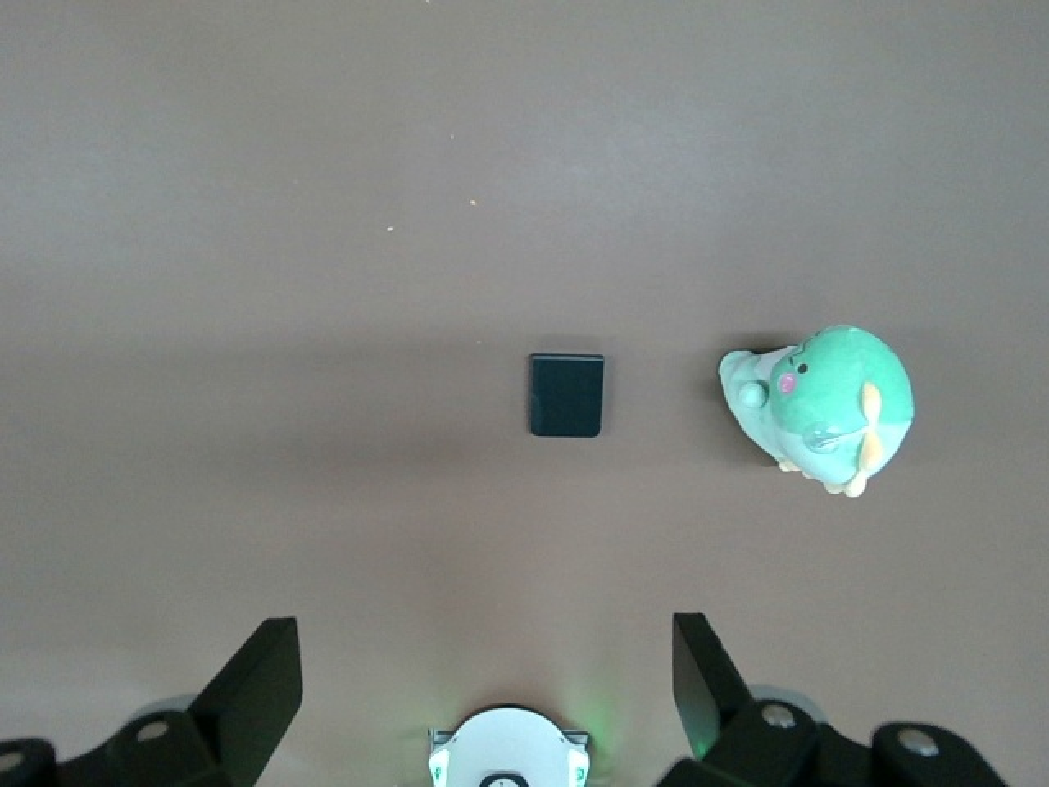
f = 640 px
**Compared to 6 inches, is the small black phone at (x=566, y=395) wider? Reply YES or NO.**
NO

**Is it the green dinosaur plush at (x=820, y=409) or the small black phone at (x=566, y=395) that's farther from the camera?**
The small black phone

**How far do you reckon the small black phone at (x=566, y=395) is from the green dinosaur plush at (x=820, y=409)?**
~24.3 centimeters

